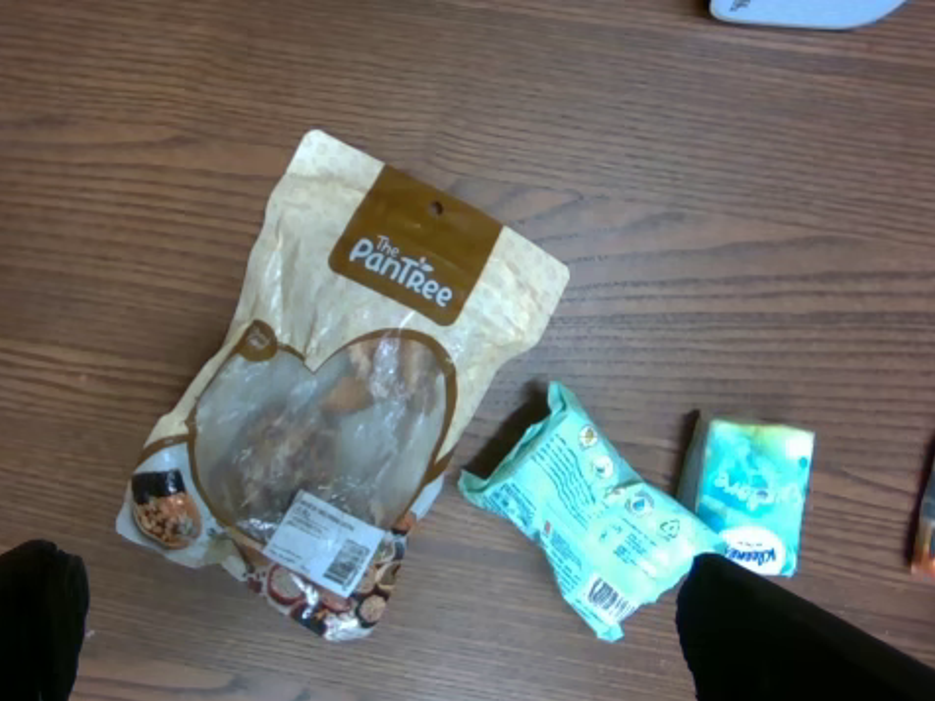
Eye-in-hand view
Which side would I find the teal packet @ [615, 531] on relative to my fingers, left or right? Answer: right
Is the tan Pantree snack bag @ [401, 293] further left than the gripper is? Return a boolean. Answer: false
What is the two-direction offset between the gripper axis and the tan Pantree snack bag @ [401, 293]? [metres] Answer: 0.013 metres to the right, 0.036 metres down
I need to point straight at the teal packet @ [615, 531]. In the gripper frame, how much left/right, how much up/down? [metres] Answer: 0.117 metres to the right, 0.141 metres down
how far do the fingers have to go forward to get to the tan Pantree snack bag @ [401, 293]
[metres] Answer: 0.217 metres
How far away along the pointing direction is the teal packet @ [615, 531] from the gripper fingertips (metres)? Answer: 0.170 metres
